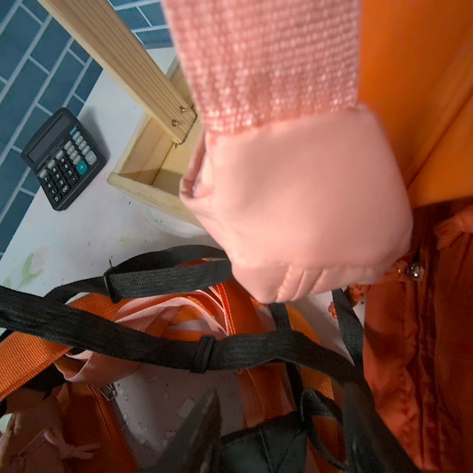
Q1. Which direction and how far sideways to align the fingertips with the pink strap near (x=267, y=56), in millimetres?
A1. That's 2 mm to the left.

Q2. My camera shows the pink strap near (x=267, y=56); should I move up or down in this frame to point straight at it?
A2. Nudge it up.

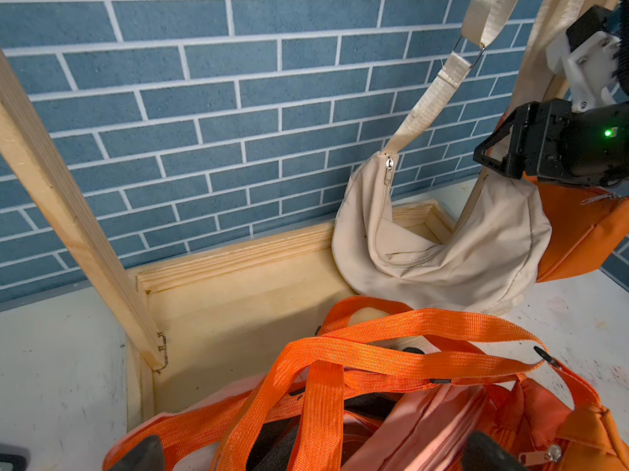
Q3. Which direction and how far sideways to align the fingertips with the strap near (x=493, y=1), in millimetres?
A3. That's 162 mm to the right.

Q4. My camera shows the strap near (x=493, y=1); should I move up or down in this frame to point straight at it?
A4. Nudge it up.

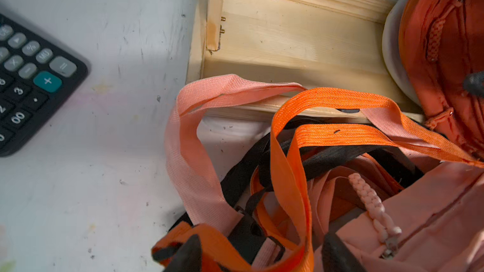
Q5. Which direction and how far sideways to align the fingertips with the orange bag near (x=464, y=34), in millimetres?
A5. That's 277 mm to the right.

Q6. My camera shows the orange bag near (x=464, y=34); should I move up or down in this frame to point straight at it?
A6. Nudge it up.

